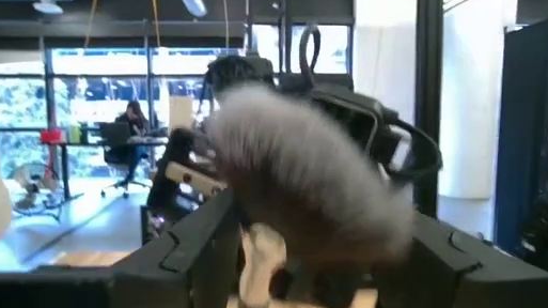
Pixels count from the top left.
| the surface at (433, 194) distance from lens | 61.8 centimetres. |
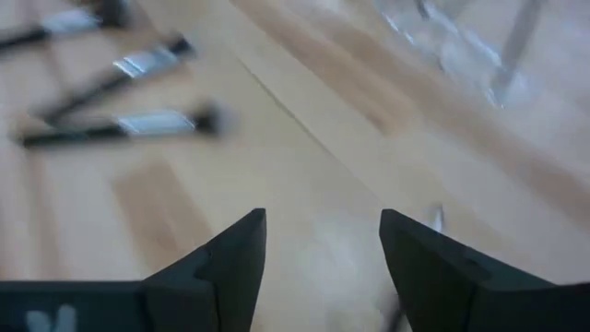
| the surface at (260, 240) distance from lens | 9.1 centimetres. |
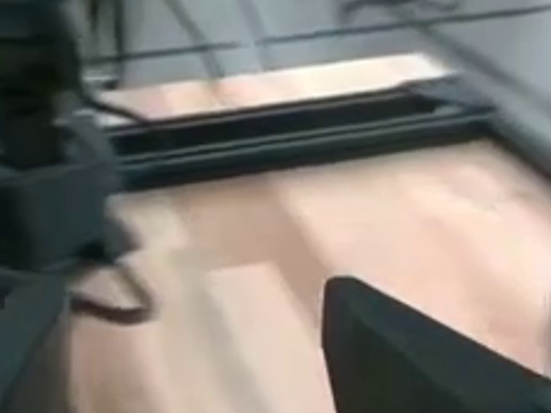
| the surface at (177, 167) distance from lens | 57.8 centimetres. |
